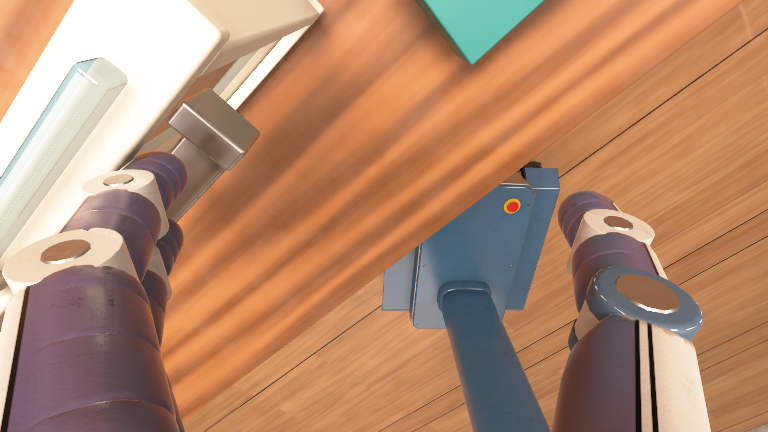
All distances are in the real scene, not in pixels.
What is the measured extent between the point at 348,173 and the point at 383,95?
96 mm

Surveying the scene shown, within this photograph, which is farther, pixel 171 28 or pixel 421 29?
pixel 421 29

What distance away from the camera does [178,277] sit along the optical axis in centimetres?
48.8

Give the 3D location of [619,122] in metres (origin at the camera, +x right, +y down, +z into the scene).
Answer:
(0.783, -0.311, 1.223)

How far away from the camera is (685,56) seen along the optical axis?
1126mm

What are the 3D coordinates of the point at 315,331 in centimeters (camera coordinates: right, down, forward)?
(-30.7, 51.7, 164.9)

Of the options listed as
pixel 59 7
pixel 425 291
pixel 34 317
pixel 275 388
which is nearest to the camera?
pixel 34 317

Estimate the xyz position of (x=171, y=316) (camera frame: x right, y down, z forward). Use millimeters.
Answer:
(-301, 143, 522)

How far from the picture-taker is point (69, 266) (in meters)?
0.064

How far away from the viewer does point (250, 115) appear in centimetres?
38.5

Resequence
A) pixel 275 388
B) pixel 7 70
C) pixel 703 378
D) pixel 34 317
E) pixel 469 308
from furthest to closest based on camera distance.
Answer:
pixel 703 378 > pixel 275 388 > pixel 469 308 > pixel 7 70 > pixel 34 317

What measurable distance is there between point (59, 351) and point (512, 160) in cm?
43.1

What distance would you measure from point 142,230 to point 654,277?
0.383 feet

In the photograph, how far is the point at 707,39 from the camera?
110.5 cm

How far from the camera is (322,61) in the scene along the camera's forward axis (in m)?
0.362

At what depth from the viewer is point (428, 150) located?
415 mm

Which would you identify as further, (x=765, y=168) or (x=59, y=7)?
(x=765, y=168)

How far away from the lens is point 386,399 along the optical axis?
6.326 ft

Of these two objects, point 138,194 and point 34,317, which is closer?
point 34,317

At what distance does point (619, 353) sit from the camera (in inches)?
2.54

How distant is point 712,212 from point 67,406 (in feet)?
6.250

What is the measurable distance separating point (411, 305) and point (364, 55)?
1.026 m

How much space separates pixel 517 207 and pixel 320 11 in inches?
33.67
